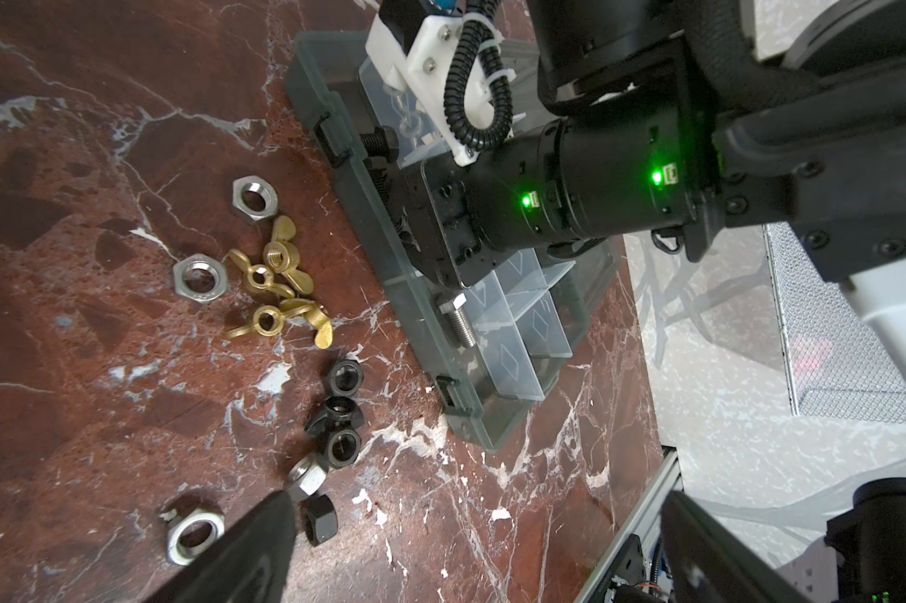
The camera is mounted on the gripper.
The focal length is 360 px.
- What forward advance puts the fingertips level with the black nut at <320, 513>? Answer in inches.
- 3.3 in from the fingertips.
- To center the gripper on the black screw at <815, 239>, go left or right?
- Should be right.
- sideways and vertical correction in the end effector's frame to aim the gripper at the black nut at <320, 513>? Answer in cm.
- It's 9.5 cm left and 11.5 cm down in the gripper's frame.
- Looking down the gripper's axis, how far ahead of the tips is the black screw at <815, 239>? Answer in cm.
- Approximately 5.3 cm.
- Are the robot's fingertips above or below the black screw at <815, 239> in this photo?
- The robot's fingertips appear below the black screw at <815, 239> in the photo.
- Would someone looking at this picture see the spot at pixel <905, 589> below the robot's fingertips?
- Yes.
